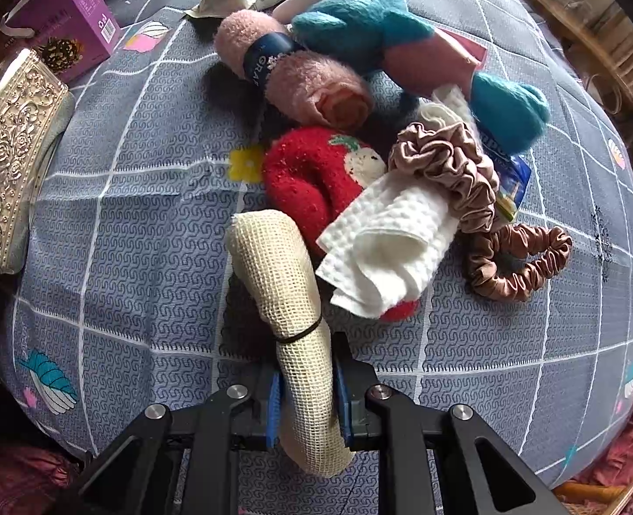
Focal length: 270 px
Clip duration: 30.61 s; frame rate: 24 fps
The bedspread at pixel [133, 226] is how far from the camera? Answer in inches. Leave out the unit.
5.2
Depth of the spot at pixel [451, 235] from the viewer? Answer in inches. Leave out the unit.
3.7
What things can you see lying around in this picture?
There are several rolled or folded fabric items in cream, white, red, pink and blue, satin-like scrunchies, a purple box and an ornate metallic object, all on a patterned cloth.
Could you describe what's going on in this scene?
A dark two-jawed gripper is positioned around a cream rolled fabric bundle with a thin dark band around it. Behind it is a pile of colourful soft items and scrunchies, resting on a blue-grey cloth with white lines and seashell-like designs.
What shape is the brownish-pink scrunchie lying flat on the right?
It is a ruffled ring with an open middle.
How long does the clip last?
The clip lasts 30.61 s.
